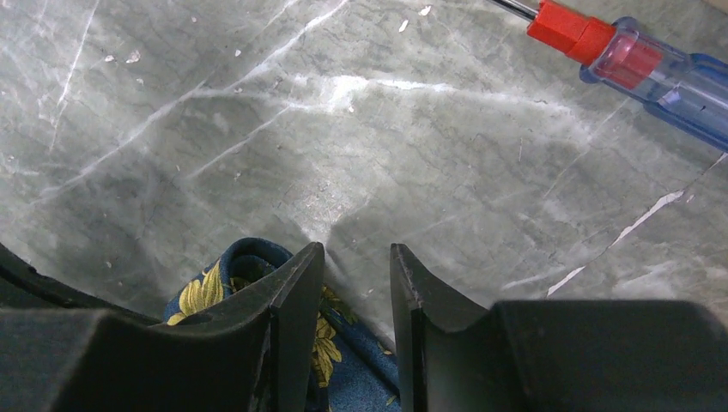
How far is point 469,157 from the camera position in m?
0.140

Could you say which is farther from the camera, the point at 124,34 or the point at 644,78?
the point at 124,34

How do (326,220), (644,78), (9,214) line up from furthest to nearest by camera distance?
(9,214)
(326,220)
(644,78)

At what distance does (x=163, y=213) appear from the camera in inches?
6.82

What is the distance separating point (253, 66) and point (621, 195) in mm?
148

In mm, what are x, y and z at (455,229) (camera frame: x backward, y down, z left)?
(-147, 10, -33)

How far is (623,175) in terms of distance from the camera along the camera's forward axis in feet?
0.430

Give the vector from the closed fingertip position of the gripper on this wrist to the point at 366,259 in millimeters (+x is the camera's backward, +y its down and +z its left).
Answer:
(-8, 5, -4)

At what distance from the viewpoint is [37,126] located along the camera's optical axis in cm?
17.8

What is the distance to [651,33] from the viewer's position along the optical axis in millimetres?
120

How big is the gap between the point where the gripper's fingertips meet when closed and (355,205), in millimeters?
19

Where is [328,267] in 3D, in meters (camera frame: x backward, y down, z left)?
(-0.162, 0.027, 0.018)

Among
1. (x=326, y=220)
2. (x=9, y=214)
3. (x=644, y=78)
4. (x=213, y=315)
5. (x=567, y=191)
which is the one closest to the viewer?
(x=213, y=315)

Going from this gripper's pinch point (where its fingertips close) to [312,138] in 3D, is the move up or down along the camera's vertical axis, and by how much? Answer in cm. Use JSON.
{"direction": "up", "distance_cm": 4.5}

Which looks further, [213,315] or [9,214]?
[9,214]

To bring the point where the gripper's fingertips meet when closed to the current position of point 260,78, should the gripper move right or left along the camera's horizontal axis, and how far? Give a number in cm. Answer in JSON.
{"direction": "left", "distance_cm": 3.9}

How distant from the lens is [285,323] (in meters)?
0.085

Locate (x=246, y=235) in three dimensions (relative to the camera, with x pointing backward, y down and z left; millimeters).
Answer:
(-167, 14, 56)

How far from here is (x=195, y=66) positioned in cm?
15.5

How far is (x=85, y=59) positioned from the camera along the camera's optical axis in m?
0.165

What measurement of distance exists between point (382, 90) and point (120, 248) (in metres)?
0.150

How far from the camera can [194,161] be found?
0.164 m

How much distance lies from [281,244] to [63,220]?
0.389ft

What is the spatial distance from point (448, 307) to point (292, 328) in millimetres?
39

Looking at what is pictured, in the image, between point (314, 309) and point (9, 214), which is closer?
point (314, 309)

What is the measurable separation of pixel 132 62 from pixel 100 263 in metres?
0.102

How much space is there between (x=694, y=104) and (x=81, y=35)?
0.768ft
